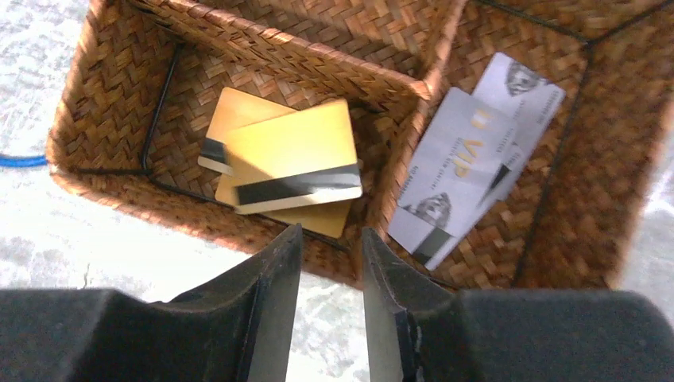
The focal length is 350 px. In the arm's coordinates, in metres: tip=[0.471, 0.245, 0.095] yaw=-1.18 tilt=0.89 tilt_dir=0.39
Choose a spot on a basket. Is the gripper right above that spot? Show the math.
Basket: pixel (303, 52)
Spot straight below the gripper: (334, 220)
Offset right in the image ≈ -0.013 m
Offset up in the image ≈ 0.081 m
Image right, in the arm's axes = (cos(yaw), sin(yaw)) = (cos(-1.18), sin(-1.18)) = (0.381, -0.925)
Image up, in the arm's axes = (-sin(yaw), cos(yaw)) = (0.925, 0.381)
Move = offset right × image right + offset up × image up = -0.013 × (0.381, -0.925) + 0.081 × (0.925, 0.381) = (0.070, 0.043) m
Target = tip + move = (0.471, 0.245) + (0.070, 0.043) = (0.541, 0.288) m
Length of the move = √(0.070² + 0.043²) = 0.082 m
Lined up (within 0.02 m)? 0.082 ≥ 0.02, so no
